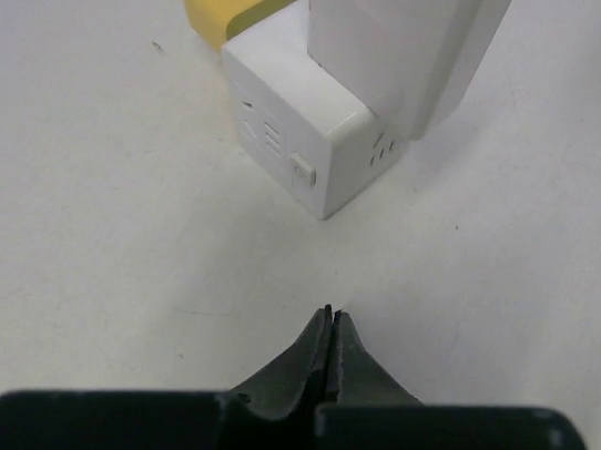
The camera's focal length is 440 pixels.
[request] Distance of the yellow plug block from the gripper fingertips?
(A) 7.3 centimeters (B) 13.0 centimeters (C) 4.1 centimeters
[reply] B
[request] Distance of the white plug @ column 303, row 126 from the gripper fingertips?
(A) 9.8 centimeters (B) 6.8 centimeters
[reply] B
